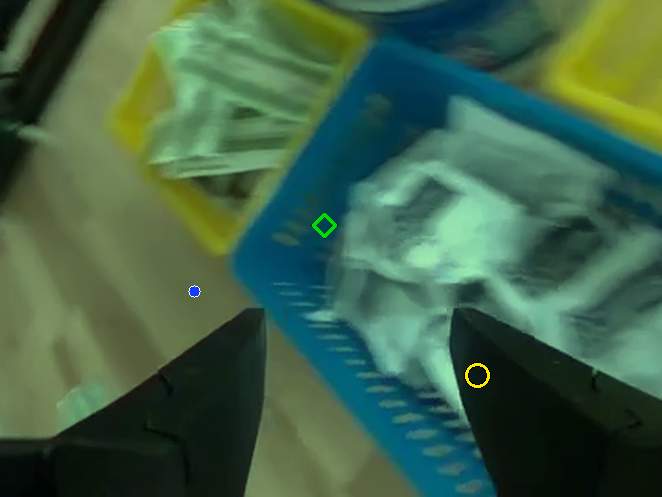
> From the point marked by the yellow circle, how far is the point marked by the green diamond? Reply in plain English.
The distance of the point marked by the yellow circle from the point marked by the green diamond is about 5.7 inches.
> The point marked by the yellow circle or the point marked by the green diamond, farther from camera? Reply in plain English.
Measured from the camera, the farther of the point marked by the yellow circle and the point marked by the green diamond is the point marked by the green diamond.
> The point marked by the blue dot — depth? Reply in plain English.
The distance between the lens and the point marked by the blue dot is 12.2 inches.
